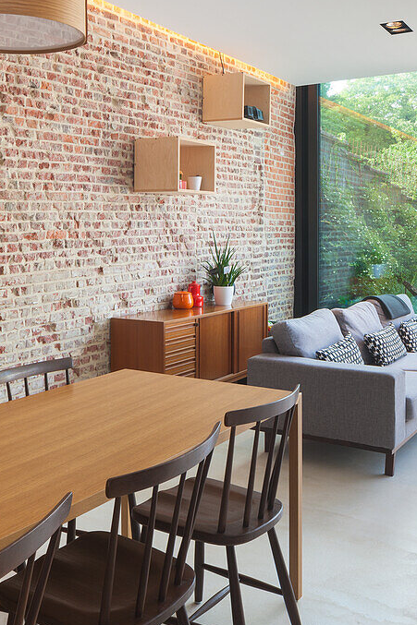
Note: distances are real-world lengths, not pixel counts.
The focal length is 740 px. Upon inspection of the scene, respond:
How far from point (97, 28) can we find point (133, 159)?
0.97 m

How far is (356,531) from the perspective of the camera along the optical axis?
3677 mm

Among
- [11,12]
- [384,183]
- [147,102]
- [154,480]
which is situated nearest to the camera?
[154,480]

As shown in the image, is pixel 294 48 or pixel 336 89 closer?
pixel 294 48

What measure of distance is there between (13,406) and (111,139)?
3188mm

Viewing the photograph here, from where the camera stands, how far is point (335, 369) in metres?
4.58

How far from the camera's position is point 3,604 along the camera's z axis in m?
1.94

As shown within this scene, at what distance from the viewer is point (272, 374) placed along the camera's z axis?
4.82 metres

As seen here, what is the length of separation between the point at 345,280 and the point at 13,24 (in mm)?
6386

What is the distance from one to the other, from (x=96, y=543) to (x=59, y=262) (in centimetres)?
300

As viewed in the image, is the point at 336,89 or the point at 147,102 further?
the point at 336,89

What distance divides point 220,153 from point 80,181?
6.92 ft

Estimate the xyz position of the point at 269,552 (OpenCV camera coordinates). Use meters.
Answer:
(0.29, 1.13, 3.42)

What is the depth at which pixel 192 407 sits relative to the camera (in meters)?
2.77

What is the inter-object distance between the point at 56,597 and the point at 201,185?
487 centimetres

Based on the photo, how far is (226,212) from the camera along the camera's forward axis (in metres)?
7.08

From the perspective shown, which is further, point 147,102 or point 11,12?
point 147,102

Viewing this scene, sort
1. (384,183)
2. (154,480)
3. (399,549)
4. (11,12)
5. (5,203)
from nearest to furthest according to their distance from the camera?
(154,480) < (11,12) < (399,549) < (5,203) < (384,183)

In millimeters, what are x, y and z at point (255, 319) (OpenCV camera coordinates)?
(427, 70, 6711)

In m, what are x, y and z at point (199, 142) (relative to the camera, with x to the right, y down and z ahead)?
(-0.08, -1.38, 6.05)

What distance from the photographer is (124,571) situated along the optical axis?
211 centimetres

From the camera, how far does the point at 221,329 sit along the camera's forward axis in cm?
614

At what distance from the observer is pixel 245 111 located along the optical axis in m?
6.72
